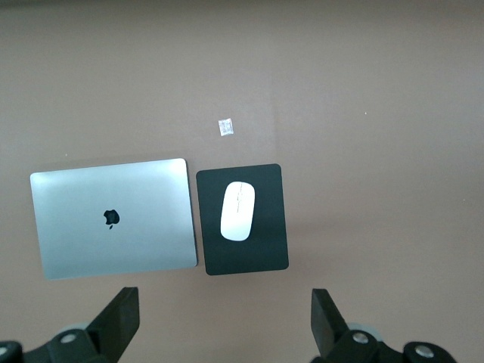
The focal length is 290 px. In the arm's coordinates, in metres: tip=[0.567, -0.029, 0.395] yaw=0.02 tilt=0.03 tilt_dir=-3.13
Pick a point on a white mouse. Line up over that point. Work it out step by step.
White mouse: at (239, 198)
Where the gripper would land: (245, 199)
Offset right in the image ~ -0.011 m
Offset up in the image ~ 0.002 m
Image right, in the arm's axes = (cos(yaw), sin(yaw)) = (cos(0.02), sin(0.02)) = (1.000, 0.020)
Image up, in the arm's axes = (-sin(yaw), cos(yaw)) = (-0.020, 1.000)
Move = offset right * image right + offset up * image up = -0.011 * (1.000, 0.020) + 0.002 * (-0.020, 1.000) = (-0.011, 0.002) m
Target = tip + move = (0.567, -0.029) + (-0.011, 0.002) = (0.556, -0.027) m
Length of the move = sqrt((-0.011)**2 + 0.002**2) = 0.011 m
Lined up to begin with (within 0.02 m)? 0.011 < 0.02, so yes
